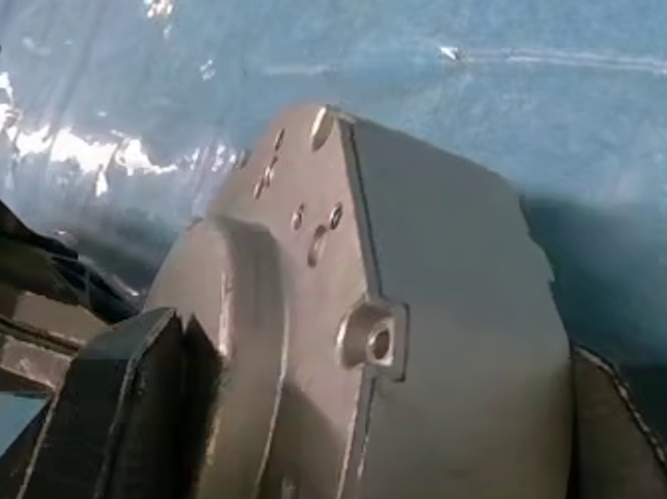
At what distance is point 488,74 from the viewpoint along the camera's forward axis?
0.508 feet

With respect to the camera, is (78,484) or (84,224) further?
(84,224)

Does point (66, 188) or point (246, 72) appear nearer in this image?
point (246, 72)

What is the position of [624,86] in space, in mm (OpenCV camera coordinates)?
(46, -26, 131)

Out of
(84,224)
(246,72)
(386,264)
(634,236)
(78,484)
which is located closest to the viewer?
(78,484)

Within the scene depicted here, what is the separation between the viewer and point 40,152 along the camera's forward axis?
1.119 feet

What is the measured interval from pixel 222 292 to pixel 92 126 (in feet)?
0.755

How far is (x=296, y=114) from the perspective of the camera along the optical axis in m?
0.121

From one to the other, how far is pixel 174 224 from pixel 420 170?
13.7 cm

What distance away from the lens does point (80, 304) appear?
15.4 cm

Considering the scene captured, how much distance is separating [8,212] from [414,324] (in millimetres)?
158

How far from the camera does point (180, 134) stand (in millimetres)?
247

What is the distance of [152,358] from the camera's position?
8.6 cm

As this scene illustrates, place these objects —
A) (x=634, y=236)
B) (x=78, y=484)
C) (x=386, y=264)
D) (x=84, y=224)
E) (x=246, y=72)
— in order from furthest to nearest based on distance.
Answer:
(x=84, y=224)
(x=246, y=72)
(x=634, y=236)
(x=386, y=264)
(x=78, y=484)

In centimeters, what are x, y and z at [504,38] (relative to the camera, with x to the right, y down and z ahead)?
(3.2, -4.0, 15.5)

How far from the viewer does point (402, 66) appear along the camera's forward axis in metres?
0.175

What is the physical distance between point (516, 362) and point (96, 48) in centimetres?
29.0

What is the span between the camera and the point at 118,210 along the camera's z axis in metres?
0.265

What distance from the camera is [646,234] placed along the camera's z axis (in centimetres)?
12.0

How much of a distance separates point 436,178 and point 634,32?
5.1 centimetres

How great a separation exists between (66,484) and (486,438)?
0.134 ft

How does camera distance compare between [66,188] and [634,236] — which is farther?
[66,188]

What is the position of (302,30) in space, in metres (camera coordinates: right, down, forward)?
(-0.008, -0.058, 0.210)
